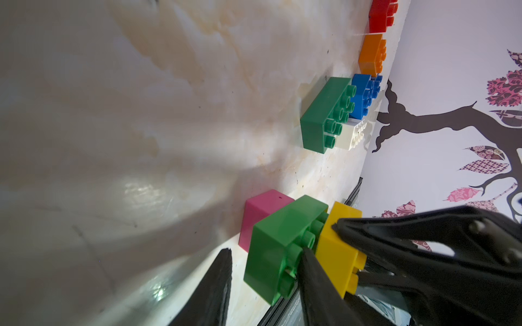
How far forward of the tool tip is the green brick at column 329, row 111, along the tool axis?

7.4 centimetres

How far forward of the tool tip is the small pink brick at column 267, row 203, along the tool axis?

2.6 centimetres

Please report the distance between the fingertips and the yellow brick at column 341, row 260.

4.0 centimetres

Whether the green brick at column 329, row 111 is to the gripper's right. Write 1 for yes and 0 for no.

1

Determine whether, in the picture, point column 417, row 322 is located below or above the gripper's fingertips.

below

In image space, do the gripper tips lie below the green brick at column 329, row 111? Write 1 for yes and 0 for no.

1

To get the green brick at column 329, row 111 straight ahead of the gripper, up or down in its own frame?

up

